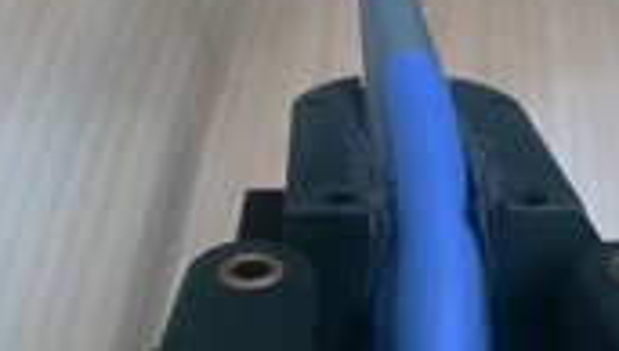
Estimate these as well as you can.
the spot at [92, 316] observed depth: 189 mm
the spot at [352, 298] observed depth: 77 mm
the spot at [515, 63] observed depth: 245 mm
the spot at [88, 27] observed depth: 236 mm
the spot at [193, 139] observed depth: 218 mm
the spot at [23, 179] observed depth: 207 mm
